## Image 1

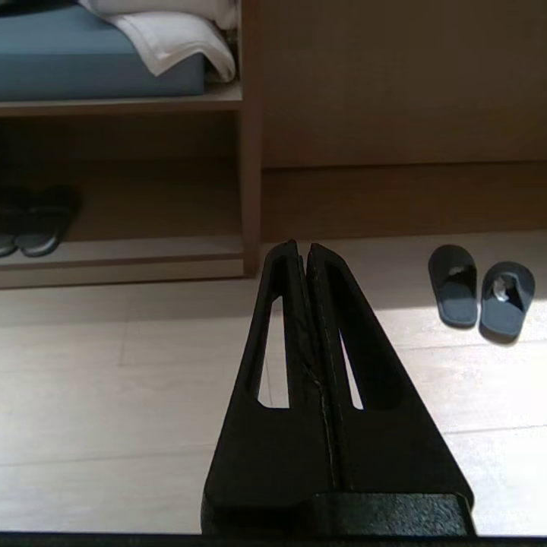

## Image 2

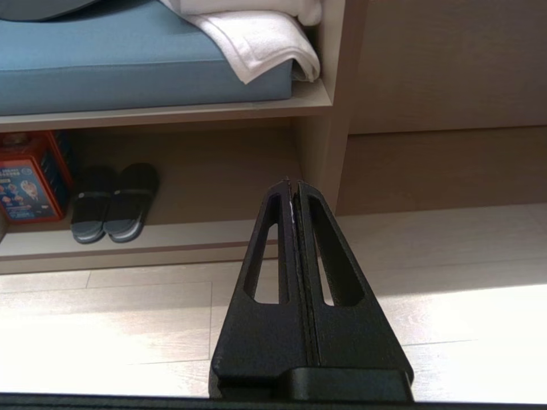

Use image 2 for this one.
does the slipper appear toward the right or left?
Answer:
left
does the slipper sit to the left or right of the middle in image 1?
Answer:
right
